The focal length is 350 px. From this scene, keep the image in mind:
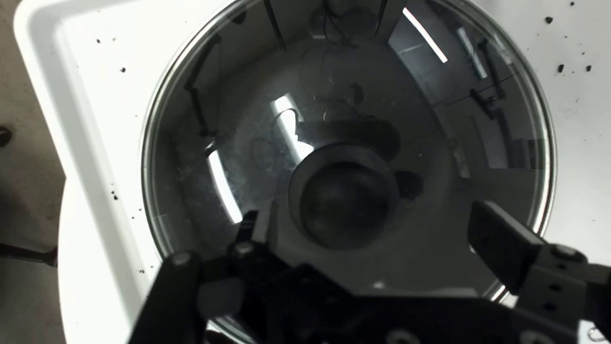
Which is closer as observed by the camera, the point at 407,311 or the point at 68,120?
the point at 407,311

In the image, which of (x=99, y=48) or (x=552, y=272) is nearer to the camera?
(x=552, y=272)

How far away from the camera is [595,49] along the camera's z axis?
11.51 inches

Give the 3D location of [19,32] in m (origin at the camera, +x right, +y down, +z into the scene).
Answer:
(-0.236, -0.116, 0.289)

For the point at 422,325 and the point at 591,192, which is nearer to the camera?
the point at 422,325

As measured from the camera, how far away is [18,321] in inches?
48.59

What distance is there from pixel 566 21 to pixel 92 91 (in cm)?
41.0

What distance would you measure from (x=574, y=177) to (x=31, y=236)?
142.9cm

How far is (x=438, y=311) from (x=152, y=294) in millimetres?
76

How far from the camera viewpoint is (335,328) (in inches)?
3.08

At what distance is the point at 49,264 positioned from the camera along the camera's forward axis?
113.4 cm

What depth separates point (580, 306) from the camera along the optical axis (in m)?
0.087

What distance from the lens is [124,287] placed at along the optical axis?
13.45 inches

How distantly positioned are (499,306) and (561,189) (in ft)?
0.949

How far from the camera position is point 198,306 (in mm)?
96

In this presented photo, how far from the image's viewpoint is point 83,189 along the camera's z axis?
12.47 inches

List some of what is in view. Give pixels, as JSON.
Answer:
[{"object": "round black knob", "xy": [344, 206]}, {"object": "glass lid", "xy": [372, 95]}]

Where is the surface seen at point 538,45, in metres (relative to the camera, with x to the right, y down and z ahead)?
(0.195, -0.108, 0.295)
